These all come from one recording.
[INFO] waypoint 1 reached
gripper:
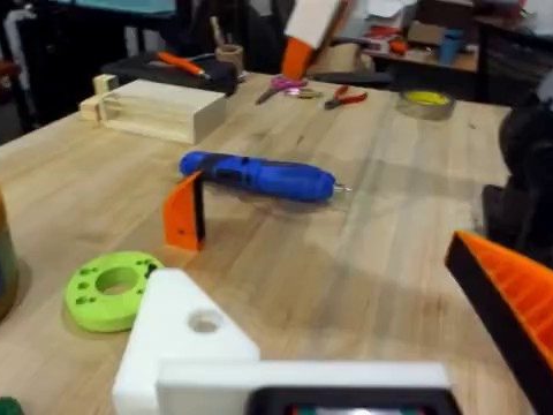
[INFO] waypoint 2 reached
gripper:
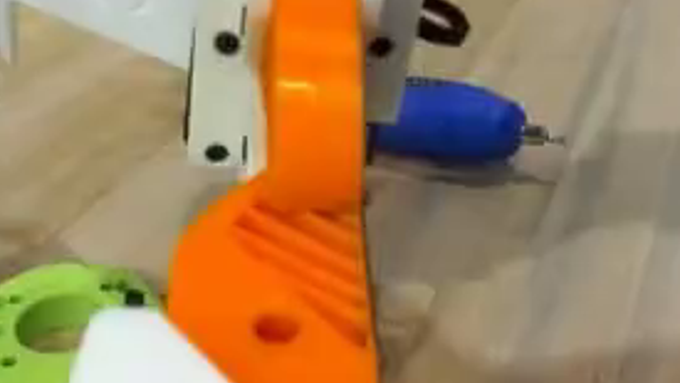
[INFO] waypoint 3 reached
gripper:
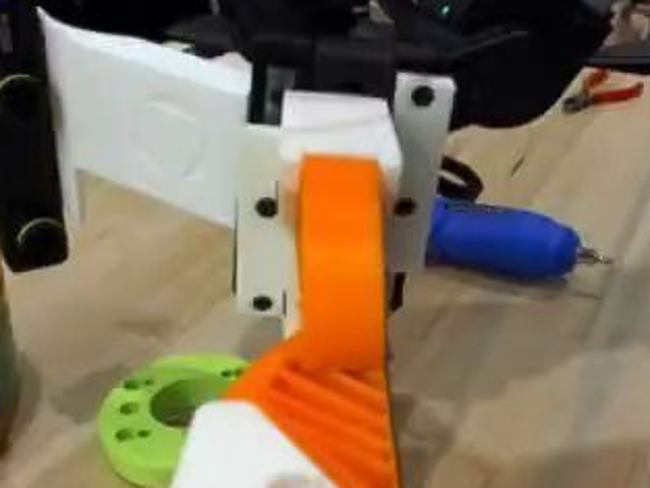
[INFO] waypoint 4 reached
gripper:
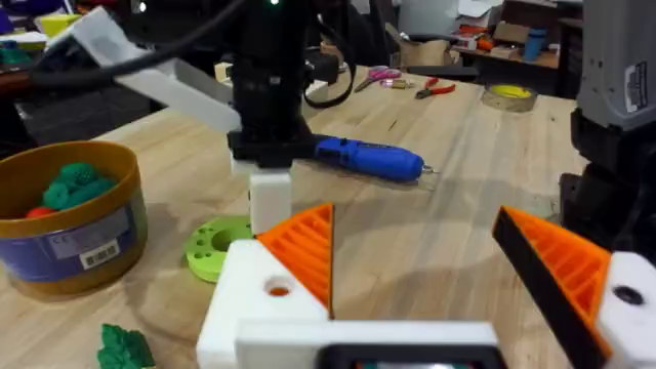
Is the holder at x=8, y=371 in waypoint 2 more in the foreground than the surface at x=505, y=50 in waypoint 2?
yes
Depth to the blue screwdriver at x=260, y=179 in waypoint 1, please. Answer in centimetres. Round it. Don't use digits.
fifty-two centimetres
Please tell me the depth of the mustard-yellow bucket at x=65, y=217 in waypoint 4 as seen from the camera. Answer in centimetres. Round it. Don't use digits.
thirty centimetres
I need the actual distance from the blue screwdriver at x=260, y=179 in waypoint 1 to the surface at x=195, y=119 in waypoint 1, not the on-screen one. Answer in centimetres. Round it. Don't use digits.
twenty centimetres
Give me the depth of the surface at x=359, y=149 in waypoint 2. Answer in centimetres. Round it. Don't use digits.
eighteen centimetres
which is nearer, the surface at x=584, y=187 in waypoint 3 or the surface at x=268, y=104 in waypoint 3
the surface at x=268, y=104 in waypoint 3
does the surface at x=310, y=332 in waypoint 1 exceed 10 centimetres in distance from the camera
yes
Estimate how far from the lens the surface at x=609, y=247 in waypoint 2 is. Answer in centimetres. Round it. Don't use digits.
forty-seven centimetres
